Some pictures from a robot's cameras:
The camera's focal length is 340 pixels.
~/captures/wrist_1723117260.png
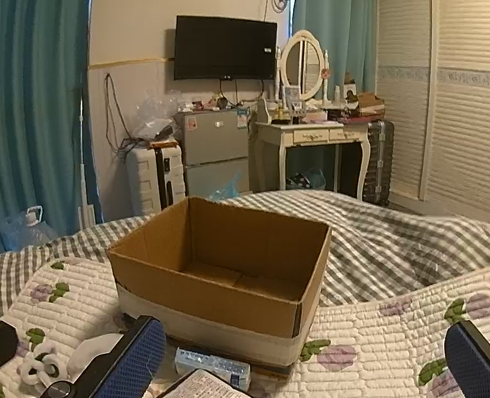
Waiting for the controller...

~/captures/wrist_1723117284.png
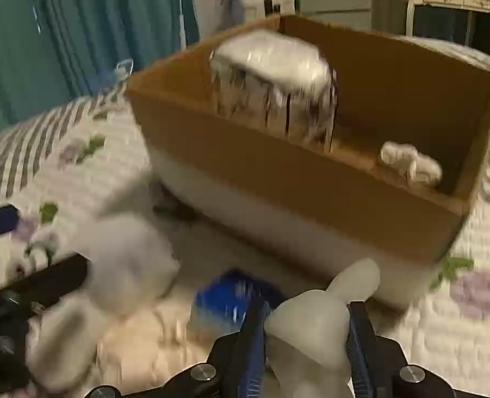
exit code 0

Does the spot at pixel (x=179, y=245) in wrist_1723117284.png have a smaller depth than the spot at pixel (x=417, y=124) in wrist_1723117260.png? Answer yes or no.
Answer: Yes.
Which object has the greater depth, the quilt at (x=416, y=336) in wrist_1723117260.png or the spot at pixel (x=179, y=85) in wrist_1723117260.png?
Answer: The spot at pixel (x=179, y=85) in wrist_1723117260.png.
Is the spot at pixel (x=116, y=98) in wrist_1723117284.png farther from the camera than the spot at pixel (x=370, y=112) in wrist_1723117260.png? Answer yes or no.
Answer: No.
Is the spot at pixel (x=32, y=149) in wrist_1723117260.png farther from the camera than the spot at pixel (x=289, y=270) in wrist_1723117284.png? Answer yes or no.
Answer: Yes.
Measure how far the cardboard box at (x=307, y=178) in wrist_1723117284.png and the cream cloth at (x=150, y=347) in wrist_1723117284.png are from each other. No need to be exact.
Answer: About 12 cm.
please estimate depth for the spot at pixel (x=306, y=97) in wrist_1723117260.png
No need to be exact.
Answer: About 238 cm.
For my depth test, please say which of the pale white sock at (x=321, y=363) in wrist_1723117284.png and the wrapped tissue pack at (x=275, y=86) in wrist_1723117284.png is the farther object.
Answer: The wrapped tissue pack.
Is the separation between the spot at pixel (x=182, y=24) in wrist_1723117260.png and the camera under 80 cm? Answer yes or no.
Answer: No.
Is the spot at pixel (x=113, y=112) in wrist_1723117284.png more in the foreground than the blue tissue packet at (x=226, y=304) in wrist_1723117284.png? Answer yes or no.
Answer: No.
